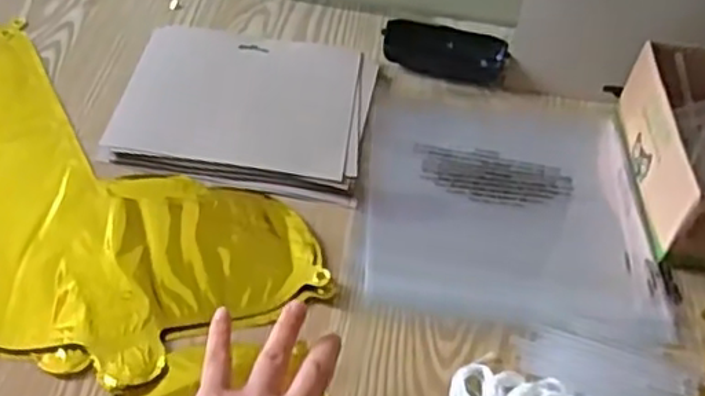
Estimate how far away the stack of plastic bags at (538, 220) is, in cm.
61.6
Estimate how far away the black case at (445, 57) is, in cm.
72.9
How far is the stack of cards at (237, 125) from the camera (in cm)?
66.9
